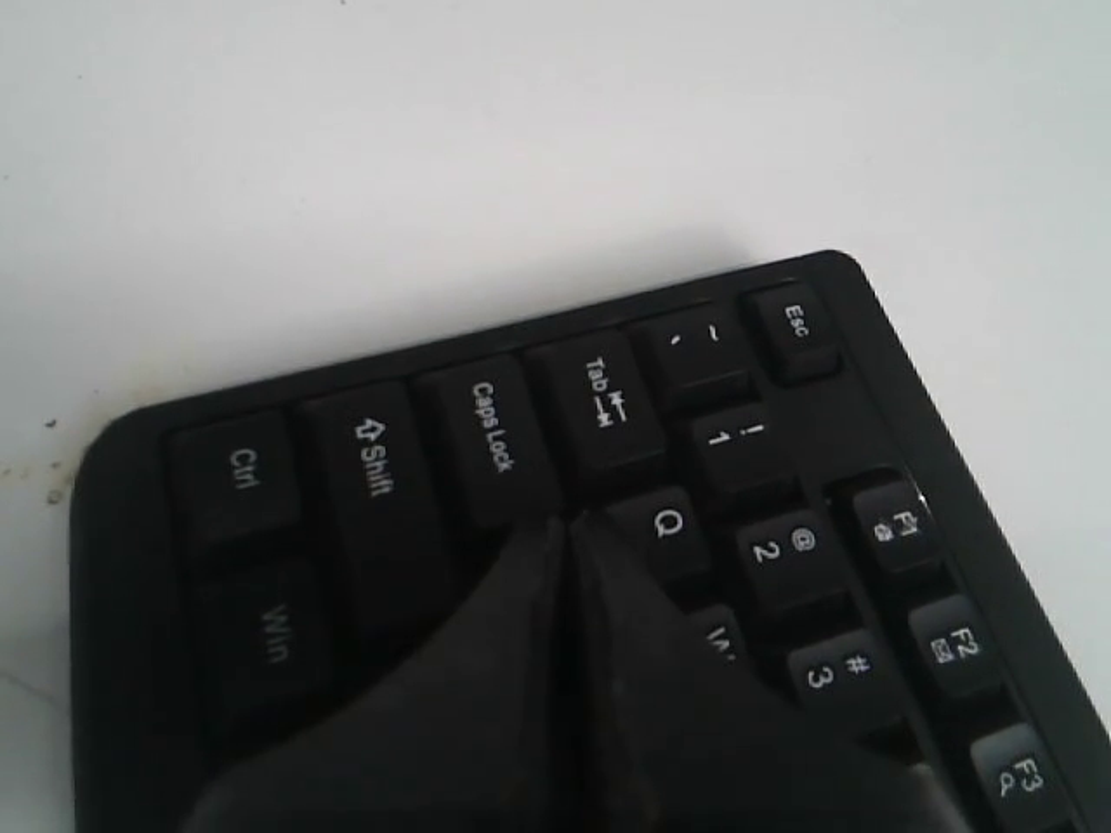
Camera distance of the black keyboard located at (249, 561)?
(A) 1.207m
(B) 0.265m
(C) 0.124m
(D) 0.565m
(C)
